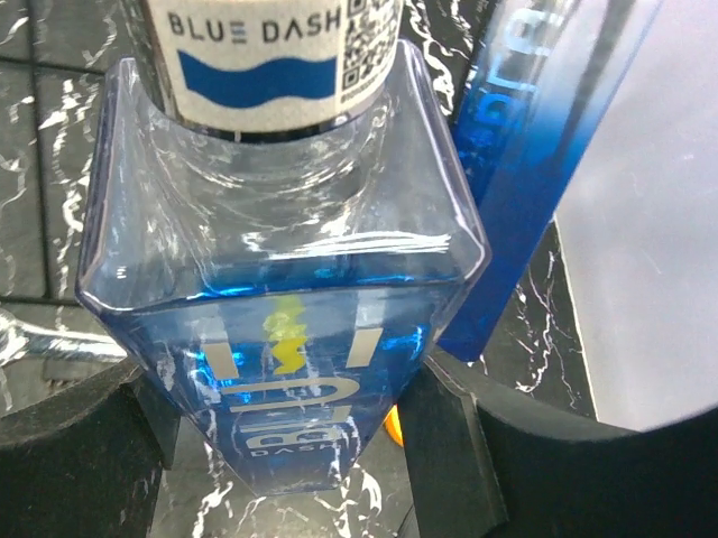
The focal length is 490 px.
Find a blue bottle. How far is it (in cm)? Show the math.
Position in the image: (285, 254)
Edge pixels: (82, 247), (486, 247)
Size in the image = 486 - 82 = 404 px
True size ≈ 5.6 cm
Depth = focal length × true size / size in the image = 490 × 5.6 / 404 = 6.8 cm
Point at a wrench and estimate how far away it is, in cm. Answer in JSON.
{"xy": [18, 339], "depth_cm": 33.1}
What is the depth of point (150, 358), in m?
0.08
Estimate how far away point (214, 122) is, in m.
0.06
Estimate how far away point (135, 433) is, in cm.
9.7
